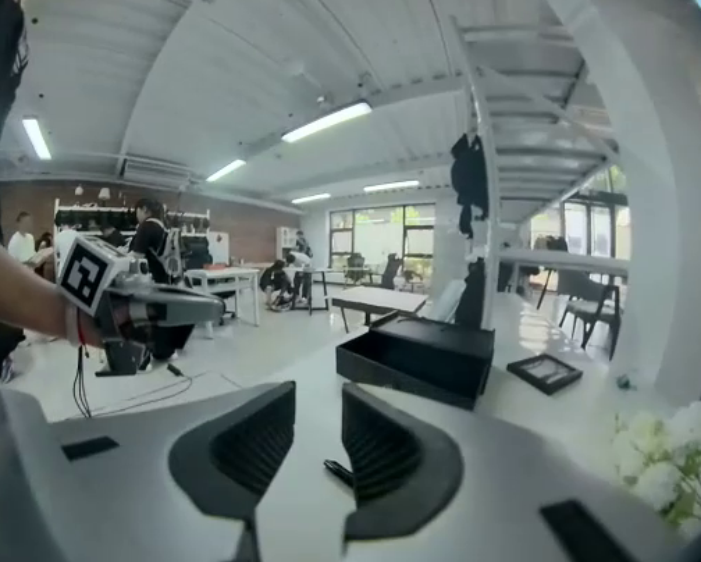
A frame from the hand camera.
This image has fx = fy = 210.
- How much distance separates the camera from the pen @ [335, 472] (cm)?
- 17.8cm
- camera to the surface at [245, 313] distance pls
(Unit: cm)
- 318.4cm
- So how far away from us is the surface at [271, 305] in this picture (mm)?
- 3847mm
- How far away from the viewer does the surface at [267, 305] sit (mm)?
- 3892mm
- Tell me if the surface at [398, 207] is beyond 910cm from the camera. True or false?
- false
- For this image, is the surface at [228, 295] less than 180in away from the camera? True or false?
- true
